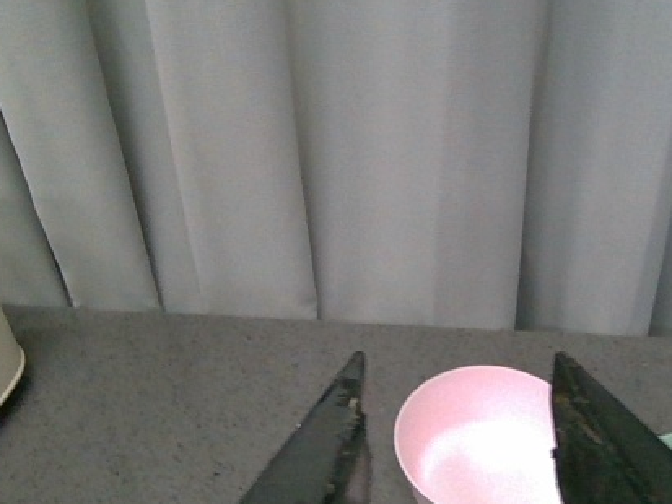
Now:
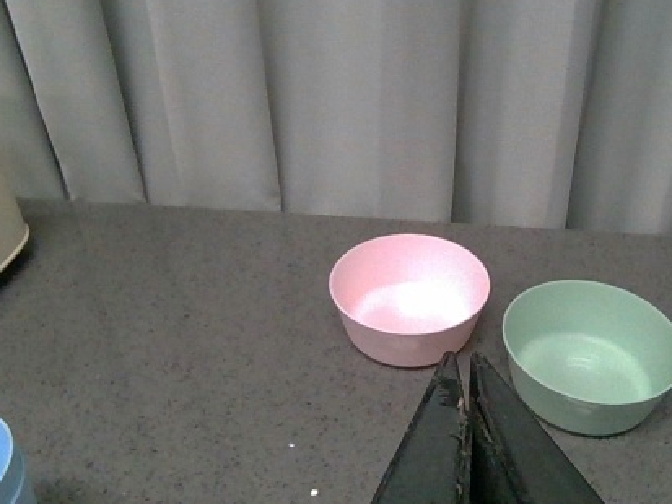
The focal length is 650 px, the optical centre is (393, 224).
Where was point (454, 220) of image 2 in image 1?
[520, 326]
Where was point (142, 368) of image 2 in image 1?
out of view
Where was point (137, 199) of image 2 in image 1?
[150, 306]
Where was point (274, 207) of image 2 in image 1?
[309, 314]
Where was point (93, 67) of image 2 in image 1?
[99, 166]
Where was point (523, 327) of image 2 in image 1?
hidden
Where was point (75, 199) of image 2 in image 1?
[79, 306]
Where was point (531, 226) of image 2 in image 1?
[610, 332]
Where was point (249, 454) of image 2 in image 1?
out of view
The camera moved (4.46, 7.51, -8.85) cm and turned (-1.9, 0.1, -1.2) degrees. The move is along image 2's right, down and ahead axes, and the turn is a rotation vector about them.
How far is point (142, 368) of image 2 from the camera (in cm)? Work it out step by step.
Same point in image 1: out of view, so can't triangulate
Estimated depth ≈ 47.2 cm
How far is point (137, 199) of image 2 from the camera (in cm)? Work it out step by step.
Same point in image 1: (150, 306)
Lens distortion: small
Without the rotation = (150, 306) rotated by (1.9, -0.1, 1.2) degrees = (148, 279)
Parallax in y = 279 - 199 = 80 px
Pixels from centre = 279 - 224 = 55 px
Depth = (focal length * move down - pixels from centre * move ahead) / parallax = (650 * 7.51 - 55 * (-8.85)) / 80 = (4881.5 - (-486.75)) / 80 = 5368.25 / 80 = 67.1 cm
